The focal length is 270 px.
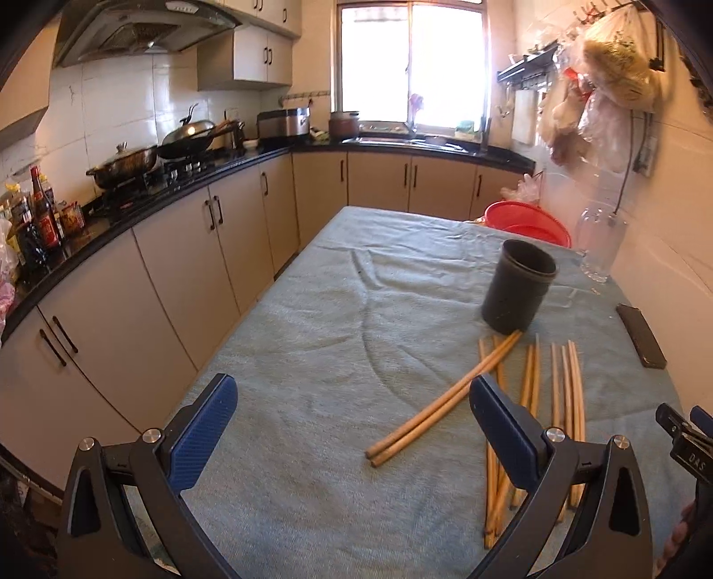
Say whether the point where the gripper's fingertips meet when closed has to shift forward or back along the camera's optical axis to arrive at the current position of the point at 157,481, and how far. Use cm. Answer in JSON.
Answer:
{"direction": "back", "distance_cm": 8.7}

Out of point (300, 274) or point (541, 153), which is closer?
point (300, 274)

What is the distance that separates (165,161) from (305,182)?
0.87 m

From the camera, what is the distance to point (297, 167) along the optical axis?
1.54m

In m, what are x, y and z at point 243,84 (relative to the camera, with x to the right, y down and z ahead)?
(-0.727, -1.404, 1.294)

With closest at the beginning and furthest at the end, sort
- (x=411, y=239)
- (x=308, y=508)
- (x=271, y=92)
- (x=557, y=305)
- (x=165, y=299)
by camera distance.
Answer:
(x=308, y=508)
(x=557, y=305)
(x=411, y=239)
(x=165, y=299)
(x=271, y=92)

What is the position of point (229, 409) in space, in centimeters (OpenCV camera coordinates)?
(-5.1, 4.6, 9.7)

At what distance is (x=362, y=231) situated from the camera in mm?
547

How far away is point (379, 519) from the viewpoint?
0.15 metres

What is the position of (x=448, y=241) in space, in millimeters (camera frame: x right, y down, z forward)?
(189, -113, 524)

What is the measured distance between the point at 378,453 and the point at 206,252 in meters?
1.06

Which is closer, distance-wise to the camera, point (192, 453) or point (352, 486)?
point (192, 453)

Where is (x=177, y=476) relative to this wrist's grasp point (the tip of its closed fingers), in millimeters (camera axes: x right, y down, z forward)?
(-52, 18, -76)

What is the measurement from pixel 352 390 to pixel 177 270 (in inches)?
35.37

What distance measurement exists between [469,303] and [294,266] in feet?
0.90

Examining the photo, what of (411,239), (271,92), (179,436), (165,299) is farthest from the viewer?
(271,92)

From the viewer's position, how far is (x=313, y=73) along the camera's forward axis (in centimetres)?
155.9

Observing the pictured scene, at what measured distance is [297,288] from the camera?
387 mm

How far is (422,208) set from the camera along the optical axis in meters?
1.51

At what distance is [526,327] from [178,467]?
0.38 metres

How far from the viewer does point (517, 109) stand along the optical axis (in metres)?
1.21

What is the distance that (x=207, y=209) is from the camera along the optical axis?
0.95 metres

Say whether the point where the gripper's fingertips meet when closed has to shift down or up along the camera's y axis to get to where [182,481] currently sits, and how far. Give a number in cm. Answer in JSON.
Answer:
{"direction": "down", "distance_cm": 2.1}

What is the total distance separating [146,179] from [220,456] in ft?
3.77

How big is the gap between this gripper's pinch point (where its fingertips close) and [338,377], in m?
0.15

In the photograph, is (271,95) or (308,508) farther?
(271,95)

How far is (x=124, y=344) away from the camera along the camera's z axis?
640 millimetres
